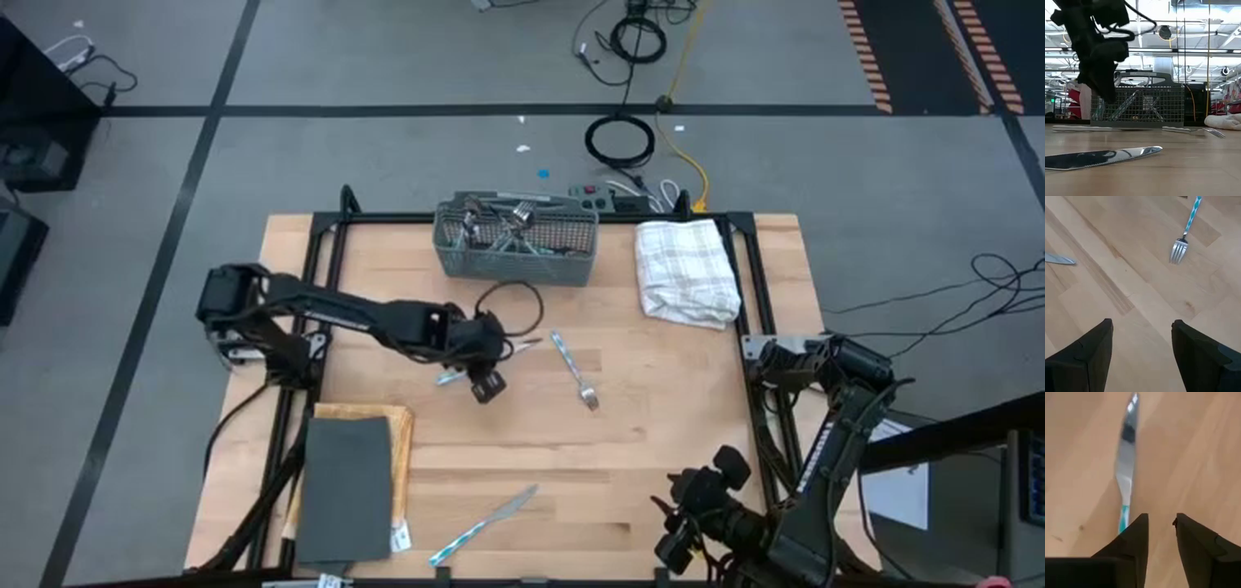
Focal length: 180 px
(1) how much do we shift the wrist sideways to center the fingers on the fork at <1182, 239>
Solution: right 9.8 cm
(2) How far away along the pointing direction is the fork at <1182, 239> from the gripper fingertips?
Solution: 25.4 cm
(3) in my own camera frame should I move up or down so I'm pointing straight at the fork at <1182, 239>
Solution: up
